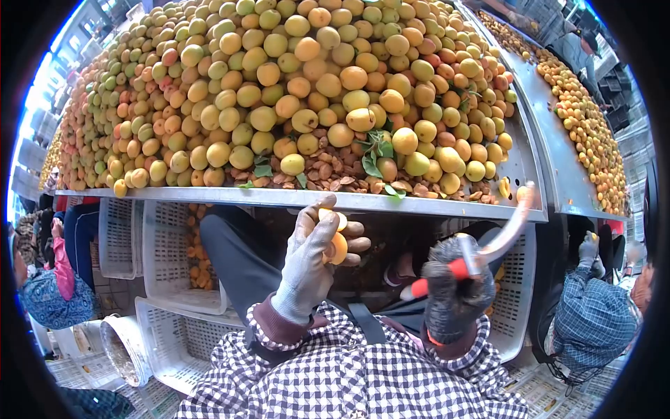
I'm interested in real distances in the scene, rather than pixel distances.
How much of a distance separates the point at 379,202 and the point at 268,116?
23.2 centimetres

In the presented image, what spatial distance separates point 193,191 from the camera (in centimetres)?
34.2

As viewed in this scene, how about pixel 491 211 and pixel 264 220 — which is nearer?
pixel 491 211

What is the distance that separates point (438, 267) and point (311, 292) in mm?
147

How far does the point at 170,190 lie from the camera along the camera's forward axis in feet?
1.135

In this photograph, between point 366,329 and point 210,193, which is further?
point 210,193

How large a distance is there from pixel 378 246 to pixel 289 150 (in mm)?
517

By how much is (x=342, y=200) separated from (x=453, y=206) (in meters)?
0.198

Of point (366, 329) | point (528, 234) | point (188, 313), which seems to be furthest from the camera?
point (528, 234)

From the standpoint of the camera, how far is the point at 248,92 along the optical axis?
311 millimetres

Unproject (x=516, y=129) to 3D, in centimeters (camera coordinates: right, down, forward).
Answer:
(51.5, -23.4, 40.3)

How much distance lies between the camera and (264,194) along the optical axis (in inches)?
13.34

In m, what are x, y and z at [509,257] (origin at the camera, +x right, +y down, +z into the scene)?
(0.692, 0.177, 0.618)

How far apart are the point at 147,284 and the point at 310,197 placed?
2.192ft

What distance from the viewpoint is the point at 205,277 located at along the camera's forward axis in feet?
2.365

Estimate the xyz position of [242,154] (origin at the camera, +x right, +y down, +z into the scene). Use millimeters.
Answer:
(-157, -99, 333)

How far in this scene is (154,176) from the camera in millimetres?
337

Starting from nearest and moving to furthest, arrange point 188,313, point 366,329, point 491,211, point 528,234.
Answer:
point 366,329 < point 491,211 < point 188,313 < point 528,234

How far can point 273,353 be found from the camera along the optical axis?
241mm

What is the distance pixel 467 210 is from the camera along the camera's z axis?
330mm

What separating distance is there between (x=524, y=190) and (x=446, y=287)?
17.77 inches

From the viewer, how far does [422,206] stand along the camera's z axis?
33.4 centimetres
